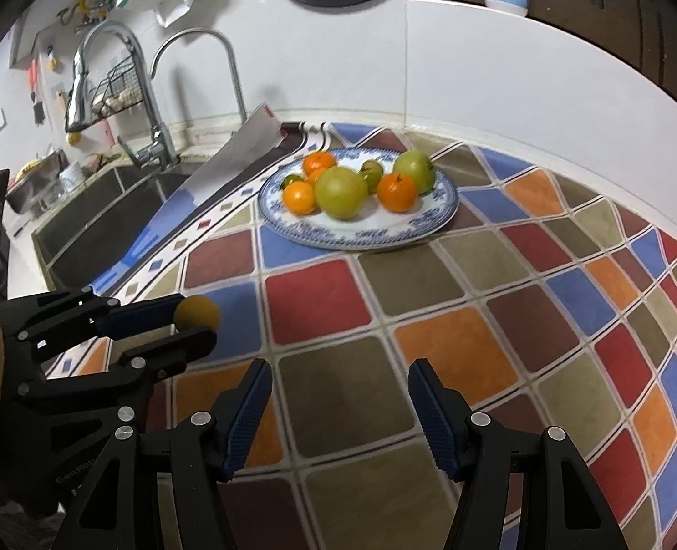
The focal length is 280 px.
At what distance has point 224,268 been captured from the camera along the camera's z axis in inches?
9.31

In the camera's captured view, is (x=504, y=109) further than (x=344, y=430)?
Yes

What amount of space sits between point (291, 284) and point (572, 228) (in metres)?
0.34

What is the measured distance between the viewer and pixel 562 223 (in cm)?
26.3

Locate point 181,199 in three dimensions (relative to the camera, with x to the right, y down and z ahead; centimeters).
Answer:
(-21.9, -10.8, 34.0)

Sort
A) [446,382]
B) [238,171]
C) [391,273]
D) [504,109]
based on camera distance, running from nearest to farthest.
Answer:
[446,382] → [391,273] → [504,109] → [238,171]

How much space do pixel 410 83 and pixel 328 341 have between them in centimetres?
35.6

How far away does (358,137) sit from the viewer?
379 millimetres

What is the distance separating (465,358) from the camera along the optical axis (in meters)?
0.16

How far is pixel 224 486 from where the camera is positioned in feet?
0.38

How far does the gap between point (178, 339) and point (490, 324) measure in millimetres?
196

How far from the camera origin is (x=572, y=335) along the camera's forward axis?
0.533 ft

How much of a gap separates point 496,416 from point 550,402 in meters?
0.04

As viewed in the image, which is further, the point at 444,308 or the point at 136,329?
the point at 444,308

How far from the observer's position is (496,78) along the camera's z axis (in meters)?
0.25

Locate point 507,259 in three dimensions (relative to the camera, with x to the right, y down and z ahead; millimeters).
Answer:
(155, -16, 224)

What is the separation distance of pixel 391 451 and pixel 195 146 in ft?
2.22

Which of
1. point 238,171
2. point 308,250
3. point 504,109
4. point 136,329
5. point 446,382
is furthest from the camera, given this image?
point 238,171

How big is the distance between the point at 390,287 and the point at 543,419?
14.8cm

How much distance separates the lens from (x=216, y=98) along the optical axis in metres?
0.46

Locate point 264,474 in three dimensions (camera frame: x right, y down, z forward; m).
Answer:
(-0.041, 0.108, 0.121)

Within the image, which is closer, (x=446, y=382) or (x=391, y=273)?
(x=446, y=382)

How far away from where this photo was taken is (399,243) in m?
0.23
